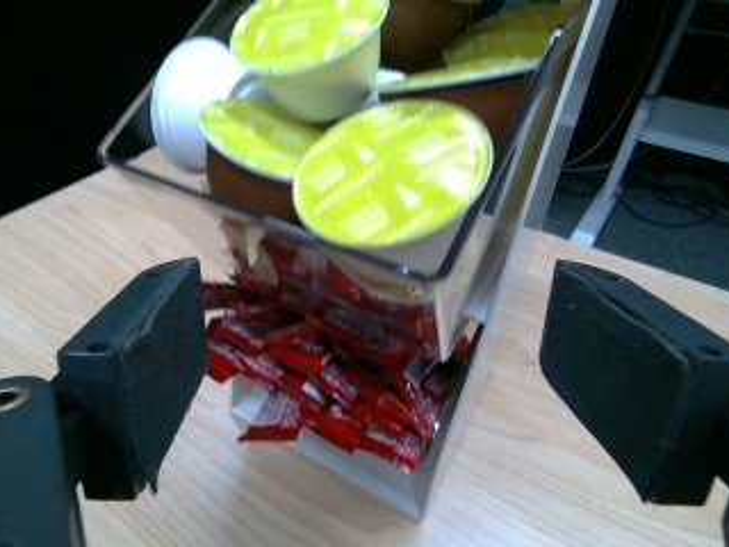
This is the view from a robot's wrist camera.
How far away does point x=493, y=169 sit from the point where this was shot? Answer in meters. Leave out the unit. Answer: 0.130
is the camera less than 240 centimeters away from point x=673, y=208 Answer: Yes.
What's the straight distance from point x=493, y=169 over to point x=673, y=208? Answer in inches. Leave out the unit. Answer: 80.3
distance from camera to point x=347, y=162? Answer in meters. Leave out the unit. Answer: 0.136
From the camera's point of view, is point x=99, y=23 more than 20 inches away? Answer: Yes.
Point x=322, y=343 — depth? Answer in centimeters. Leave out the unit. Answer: 22.8
